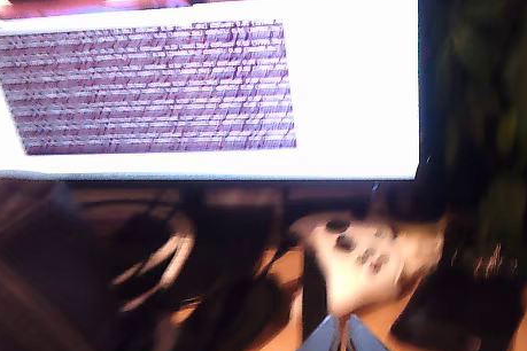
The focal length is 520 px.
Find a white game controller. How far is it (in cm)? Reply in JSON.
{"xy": [367, 260], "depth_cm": 45.3}
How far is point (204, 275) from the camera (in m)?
0.51
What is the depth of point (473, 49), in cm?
39.7
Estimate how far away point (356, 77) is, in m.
0.41
